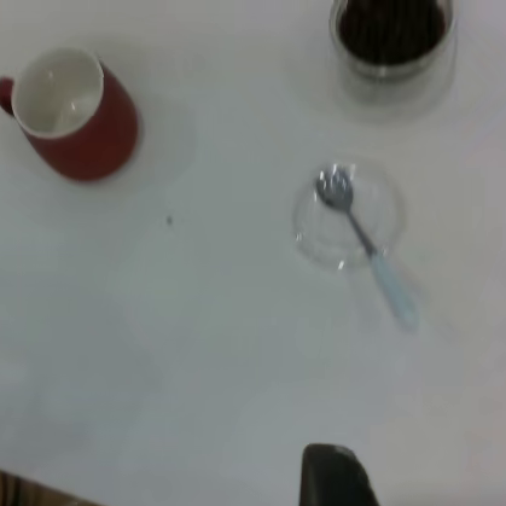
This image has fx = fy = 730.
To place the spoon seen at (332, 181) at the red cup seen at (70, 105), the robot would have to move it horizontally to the left in the image.
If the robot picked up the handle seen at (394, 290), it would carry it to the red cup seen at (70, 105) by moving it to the left in the frame.
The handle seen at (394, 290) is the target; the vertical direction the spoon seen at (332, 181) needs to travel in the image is down.
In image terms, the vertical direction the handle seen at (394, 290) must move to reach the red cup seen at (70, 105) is up.
